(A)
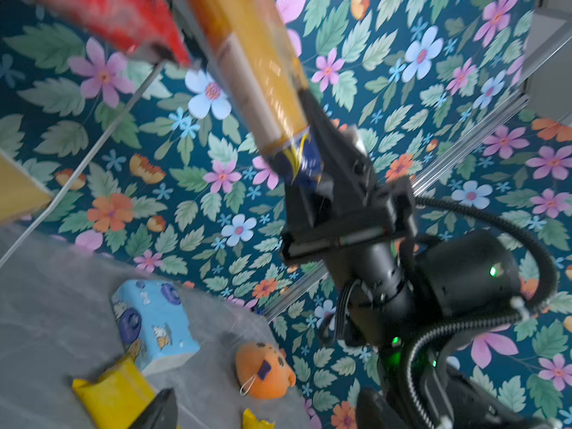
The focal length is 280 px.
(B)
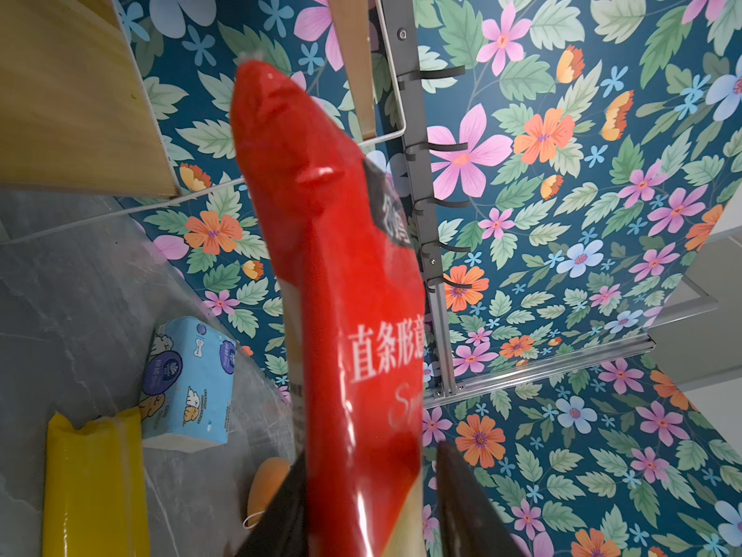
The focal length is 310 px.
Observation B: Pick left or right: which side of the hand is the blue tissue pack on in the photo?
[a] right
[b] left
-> [b]
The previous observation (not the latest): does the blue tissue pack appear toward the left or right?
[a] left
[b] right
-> [a]
